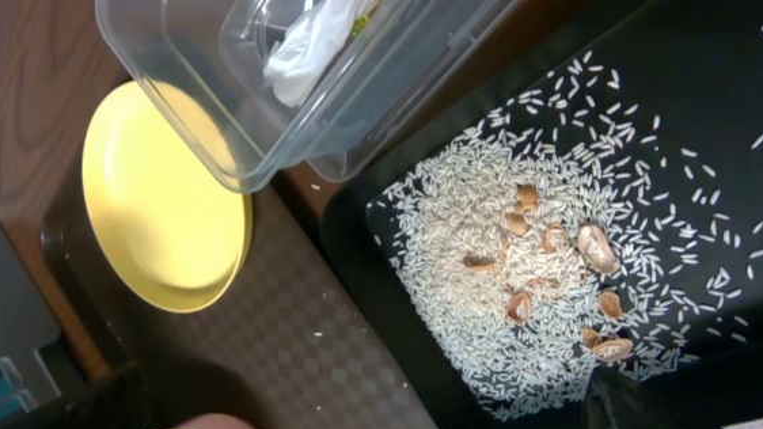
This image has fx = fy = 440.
**Question:** The black tray seen at (728, 388) — how far ahead of the fingertips along the approach axis?
**Answer:** 9.1 centimetres

**Question:** How far past the fingertips, in the pointing direction, is the yellow plate seen at (170, 221)?
**Answer:** 27.4 centimetres

**Question:** right of the claw: the yellow plate seen at (170, 221)?
**Answer:** no

**Question:** Could you tell me how far to the left or right the black tray seen at (728, 388) is from the fingers?
**Answer:** right by 17.6 centimetres

